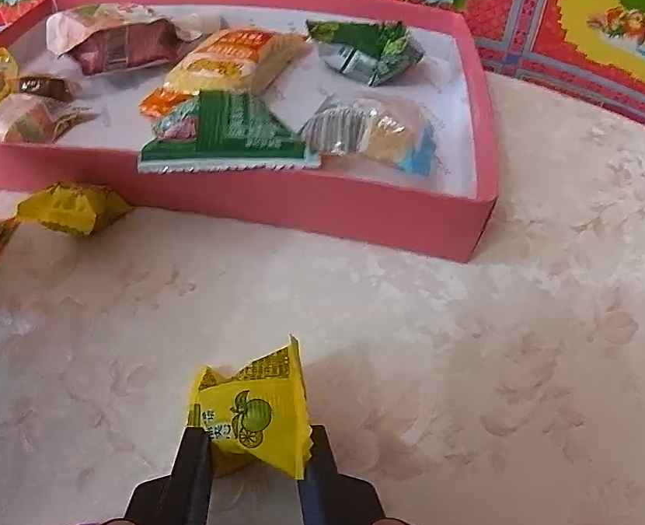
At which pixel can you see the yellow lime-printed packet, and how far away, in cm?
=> 254,418, 10.5 cm
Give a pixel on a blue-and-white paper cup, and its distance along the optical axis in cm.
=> I can't find the blue-and-white paper cup in this picture.
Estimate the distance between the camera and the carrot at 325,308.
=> I'd need a view that shows the carrot, and this one doesn't.
